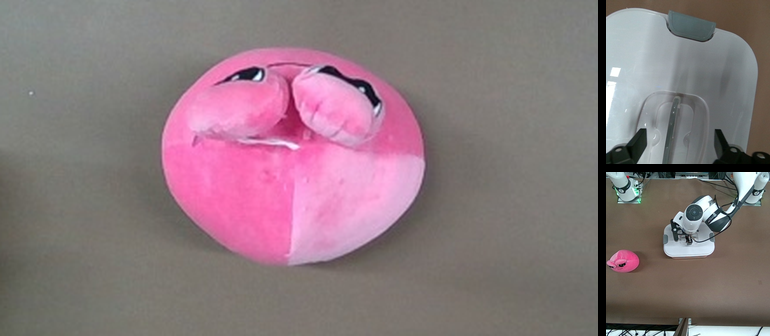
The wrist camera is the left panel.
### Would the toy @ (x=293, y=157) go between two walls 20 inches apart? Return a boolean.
true

